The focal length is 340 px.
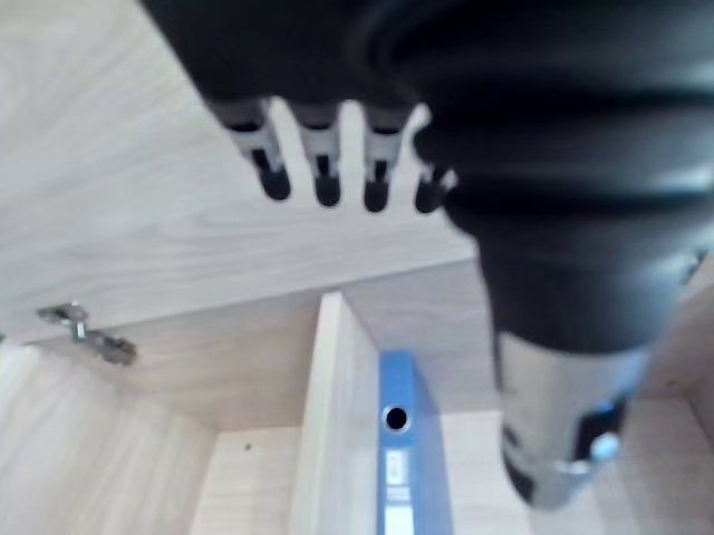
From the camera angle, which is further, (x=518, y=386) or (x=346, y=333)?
(x=346, y=333)

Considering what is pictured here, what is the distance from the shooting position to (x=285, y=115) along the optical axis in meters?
0.18

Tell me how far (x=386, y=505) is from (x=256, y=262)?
0.23 m

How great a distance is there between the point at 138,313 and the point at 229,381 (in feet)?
0.53

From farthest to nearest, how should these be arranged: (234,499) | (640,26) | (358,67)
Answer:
(234,499)
(358,67)
(640,26)

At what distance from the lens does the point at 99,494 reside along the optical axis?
0.41m

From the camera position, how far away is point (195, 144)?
0.20 metres

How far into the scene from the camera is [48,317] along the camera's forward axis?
0.33m

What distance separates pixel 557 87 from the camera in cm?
4.2

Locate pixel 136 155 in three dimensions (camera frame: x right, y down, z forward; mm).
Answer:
(-139, -73, 205)

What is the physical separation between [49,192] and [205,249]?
0.346 ft

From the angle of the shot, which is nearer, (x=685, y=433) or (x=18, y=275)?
(x=18, y=275)

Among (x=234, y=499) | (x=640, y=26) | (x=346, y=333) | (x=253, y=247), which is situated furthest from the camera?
(x=234, y=499)

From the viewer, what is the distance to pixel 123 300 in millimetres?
306

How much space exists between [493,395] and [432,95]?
480 mm

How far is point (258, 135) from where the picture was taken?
86 mm

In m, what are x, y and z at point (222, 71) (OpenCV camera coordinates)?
(-0.027, -0.039, 0.064)

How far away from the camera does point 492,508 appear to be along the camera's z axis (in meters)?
0.43

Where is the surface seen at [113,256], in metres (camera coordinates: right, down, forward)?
(-0.200, -0.016, 0.268)

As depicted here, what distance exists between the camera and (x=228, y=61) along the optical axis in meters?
0.06

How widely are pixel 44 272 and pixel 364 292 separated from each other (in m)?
0.28

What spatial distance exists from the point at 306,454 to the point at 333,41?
21.6 cm

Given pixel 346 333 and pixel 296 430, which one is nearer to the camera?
pixel 346 333
